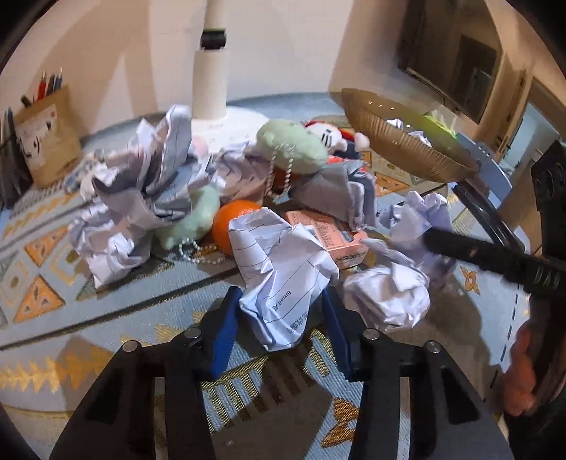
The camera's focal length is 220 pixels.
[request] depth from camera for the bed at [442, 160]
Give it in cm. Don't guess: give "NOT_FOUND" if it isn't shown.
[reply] NOT_FOUND
[request] Point [335, 297] vs point [278, 52], which is nearer the lens?
[reply] Point [335, 297].
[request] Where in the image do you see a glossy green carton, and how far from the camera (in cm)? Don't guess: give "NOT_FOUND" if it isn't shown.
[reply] NOT_FOUND
[request] Estimate the camera's range to point [419, 254]. Give it in cm.
[reply] About 11.6 cm.
